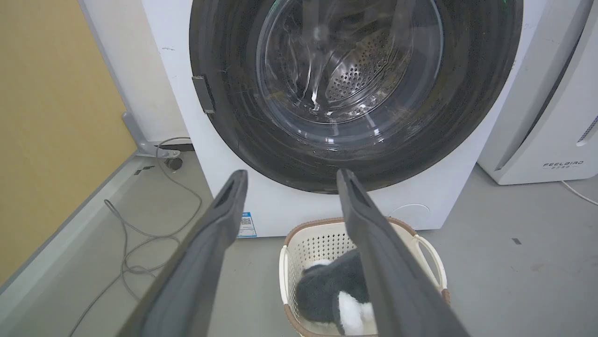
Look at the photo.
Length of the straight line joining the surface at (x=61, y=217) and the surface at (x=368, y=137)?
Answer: 95.6 centimetres
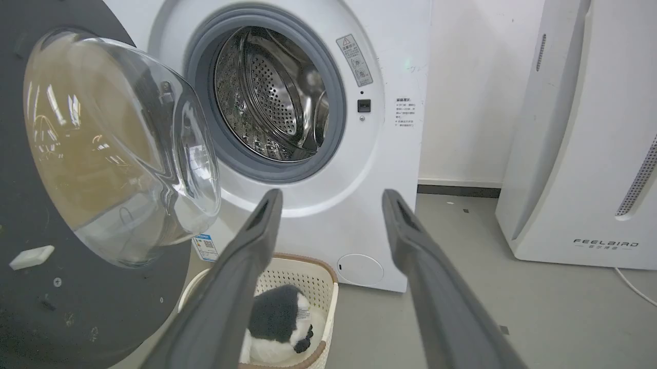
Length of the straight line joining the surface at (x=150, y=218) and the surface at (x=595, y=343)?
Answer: 83.4 centimetres
